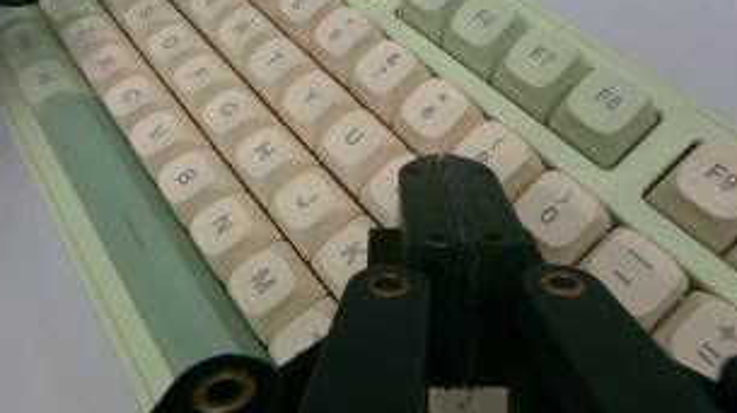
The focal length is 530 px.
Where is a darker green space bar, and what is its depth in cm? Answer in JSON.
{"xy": [192, 315], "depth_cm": 11.5}
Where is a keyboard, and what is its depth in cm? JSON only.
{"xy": [262, 49], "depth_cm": 15.0}
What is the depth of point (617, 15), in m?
0.174
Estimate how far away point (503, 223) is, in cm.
7.7
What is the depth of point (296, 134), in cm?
13.9
